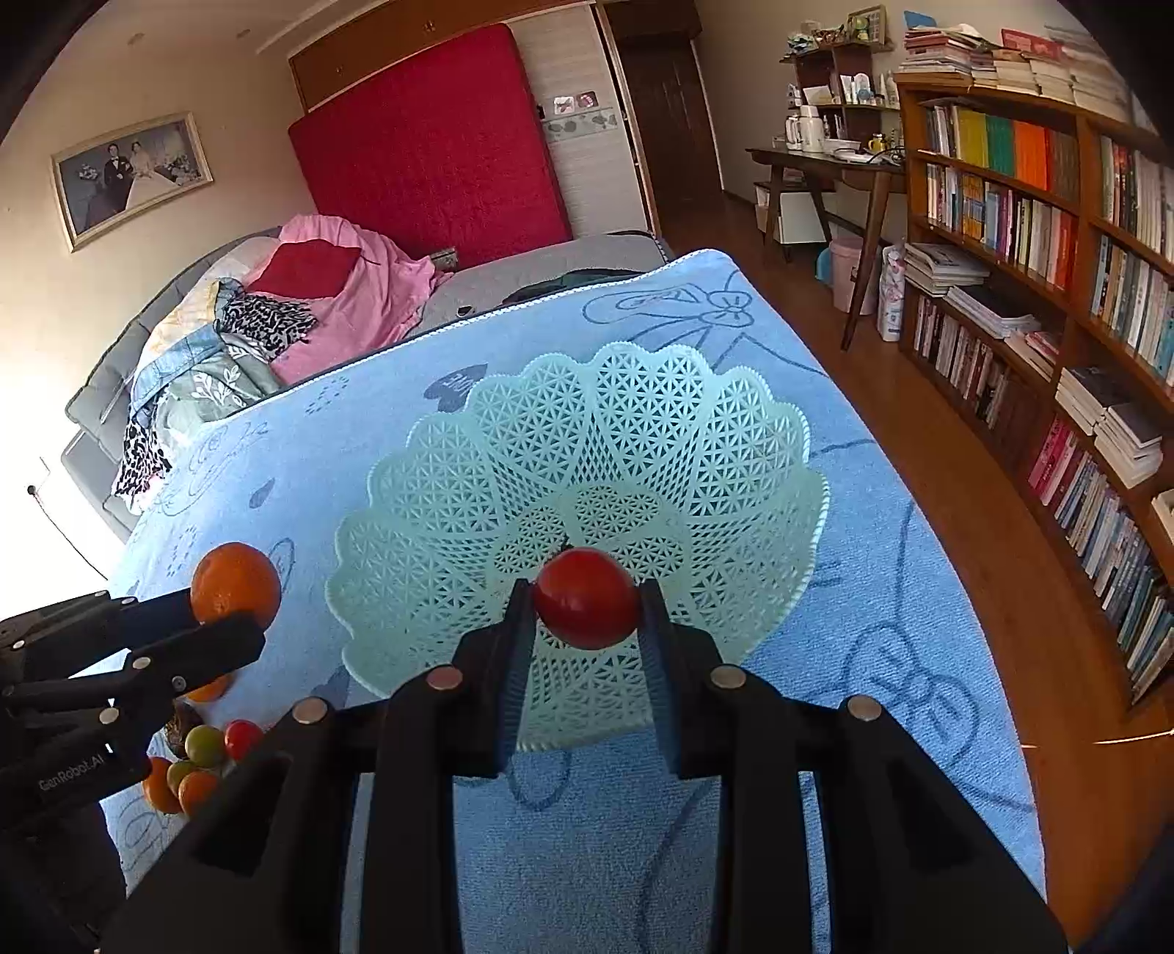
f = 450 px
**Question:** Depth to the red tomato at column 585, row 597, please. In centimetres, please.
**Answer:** 10.8 cm.

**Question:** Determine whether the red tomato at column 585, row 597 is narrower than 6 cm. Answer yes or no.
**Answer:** Yes.

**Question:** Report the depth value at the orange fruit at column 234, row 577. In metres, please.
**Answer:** 0.120 m.

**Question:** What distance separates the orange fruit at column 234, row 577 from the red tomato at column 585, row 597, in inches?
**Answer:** 4.8 in.

